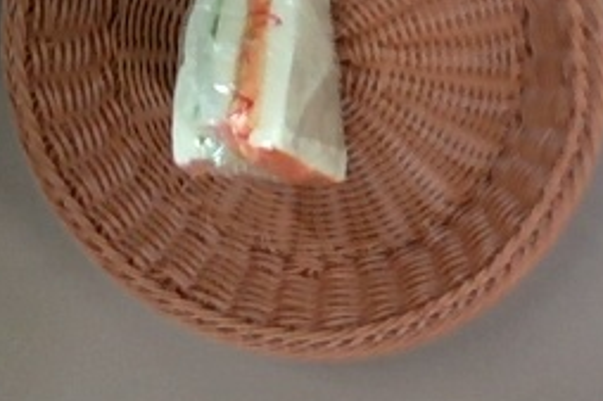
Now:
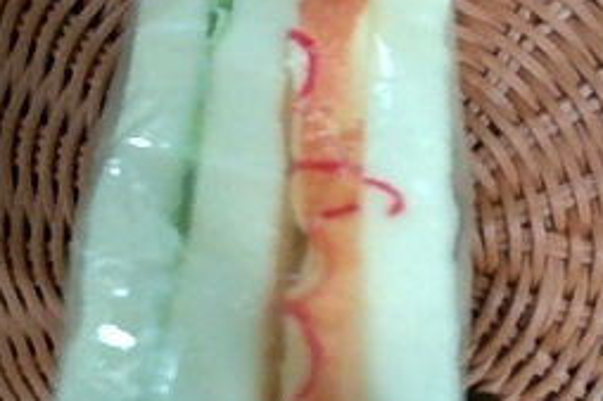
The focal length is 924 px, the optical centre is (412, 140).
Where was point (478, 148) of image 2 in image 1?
[348, 13]
